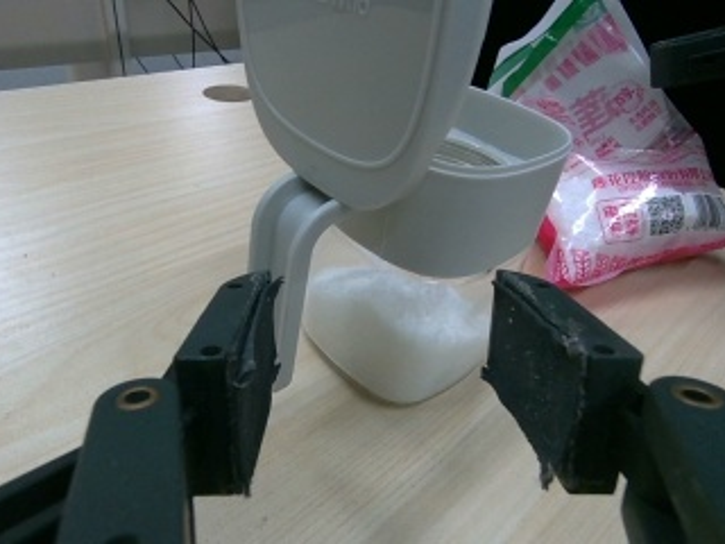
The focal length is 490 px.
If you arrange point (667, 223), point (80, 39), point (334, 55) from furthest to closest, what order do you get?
point (80, 39) > point (667, 223) > point (334, 55)

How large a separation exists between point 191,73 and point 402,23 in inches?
18.29

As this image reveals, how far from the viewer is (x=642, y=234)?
272mm

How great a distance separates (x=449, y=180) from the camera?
0.13 metres

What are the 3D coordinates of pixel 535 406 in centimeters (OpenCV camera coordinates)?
(3.0, 2.4, 8.7)

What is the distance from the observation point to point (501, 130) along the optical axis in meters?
0.19

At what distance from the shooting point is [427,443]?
18.5cm

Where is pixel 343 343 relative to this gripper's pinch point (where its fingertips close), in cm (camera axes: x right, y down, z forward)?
(-1.3, 2.1, 8.6)

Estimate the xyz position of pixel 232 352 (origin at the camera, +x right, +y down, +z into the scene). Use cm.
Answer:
(-2.0, 1.2, 7.3)

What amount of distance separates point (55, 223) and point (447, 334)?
0.22 m

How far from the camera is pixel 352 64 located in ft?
0.36

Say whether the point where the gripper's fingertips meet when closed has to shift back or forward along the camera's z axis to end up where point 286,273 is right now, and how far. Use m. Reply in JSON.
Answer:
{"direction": "forward", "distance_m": 0.026}

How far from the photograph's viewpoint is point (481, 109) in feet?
0.63

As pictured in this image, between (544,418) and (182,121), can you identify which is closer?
(544,418)

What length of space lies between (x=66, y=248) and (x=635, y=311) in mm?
302

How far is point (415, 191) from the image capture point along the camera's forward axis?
138 millimetres

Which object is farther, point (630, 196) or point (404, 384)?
point (630, 196)

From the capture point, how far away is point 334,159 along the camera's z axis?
125 mm

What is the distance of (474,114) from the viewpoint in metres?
0.19

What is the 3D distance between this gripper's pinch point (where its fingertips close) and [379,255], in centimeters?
4.4

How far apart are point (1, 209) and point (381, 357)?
0.762ft

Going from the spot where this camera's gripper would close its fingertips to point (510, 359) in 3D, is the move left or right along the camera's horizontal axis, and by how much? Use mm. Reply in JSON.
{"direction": "right", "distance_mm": 23}

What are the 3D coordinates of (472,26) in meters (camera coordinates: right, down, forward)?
(0.020, -0.045, 0.090)

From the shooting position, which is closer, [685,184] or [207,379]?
[207,379]

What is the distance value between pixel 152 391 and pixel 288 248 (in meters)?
0.07

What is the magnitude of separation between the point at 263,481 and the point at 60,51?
66.38 inches

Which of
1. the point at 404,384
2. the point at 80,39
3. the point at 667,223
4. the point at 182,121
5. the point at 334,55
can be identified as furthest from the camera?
the point at 80,39
